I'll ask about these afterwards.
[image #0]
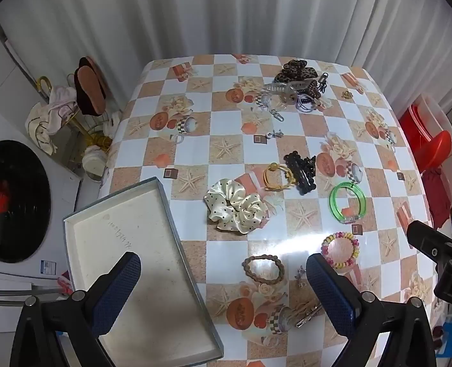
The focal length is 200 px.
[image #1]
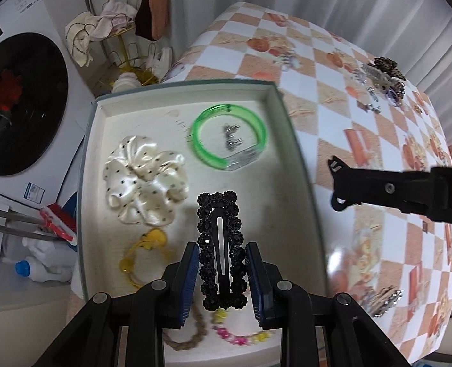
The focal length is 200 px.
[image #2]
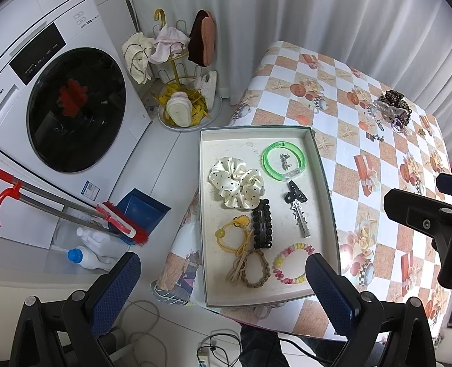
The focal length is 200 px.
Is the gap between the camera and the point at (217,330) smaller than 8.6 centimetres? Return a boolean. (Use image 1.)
False

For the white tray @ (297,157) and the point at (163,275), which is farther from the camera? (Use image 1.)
The white tray @ (297,157).

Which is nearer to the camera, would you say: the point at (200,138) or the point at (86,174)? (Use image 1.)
The point at (86,174).

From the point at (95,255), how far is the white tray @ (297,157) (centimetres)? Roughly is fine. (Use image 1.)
22 centimetres.

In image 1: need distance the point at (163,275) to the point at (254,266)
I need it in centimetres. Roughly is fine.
5 centimetres.

